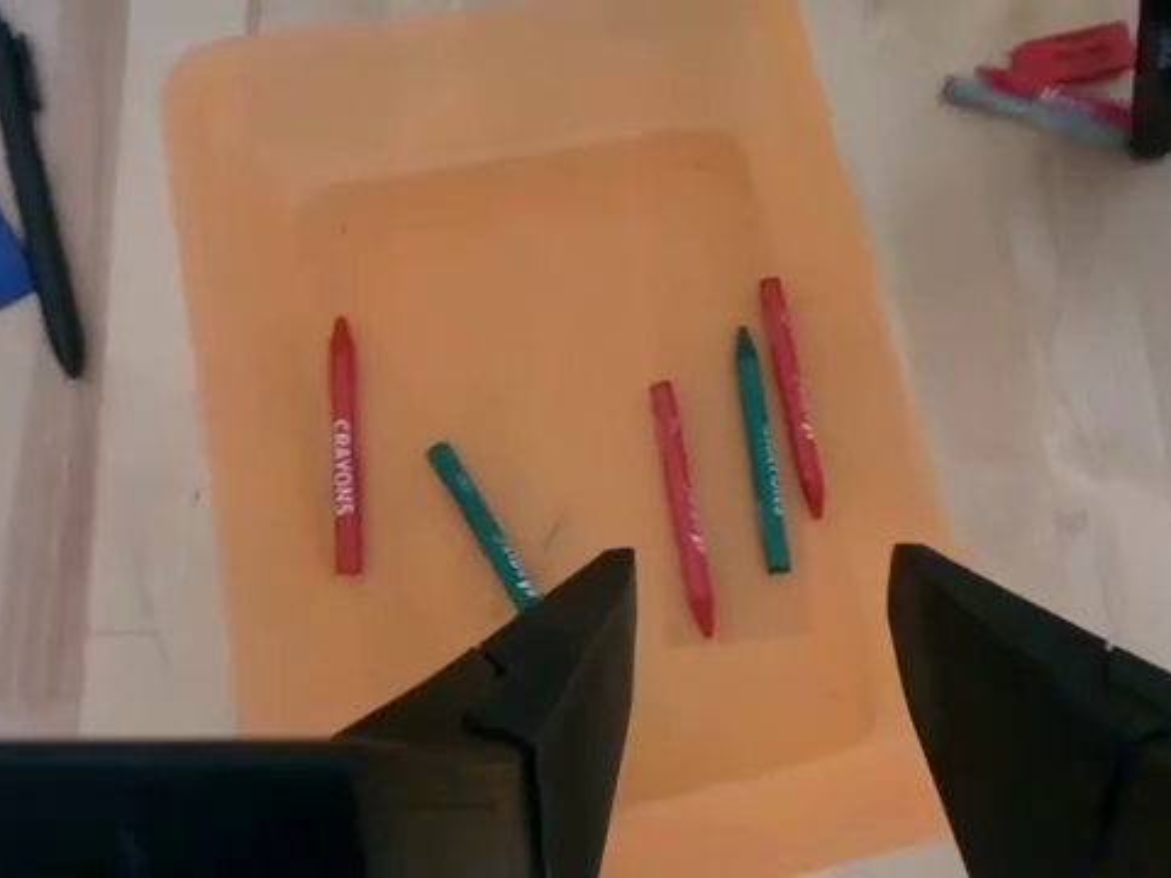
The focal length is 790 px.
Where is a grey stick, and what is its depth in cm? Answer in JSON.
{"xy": [1033, 108], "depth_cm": 31.6}
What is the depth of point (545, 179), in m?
0.29
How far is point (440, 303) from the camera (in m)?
0.28
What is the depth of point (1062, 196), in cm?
30.9
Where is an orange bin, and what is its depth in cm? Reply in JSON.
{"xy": [245, 147], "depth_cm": 28.4}
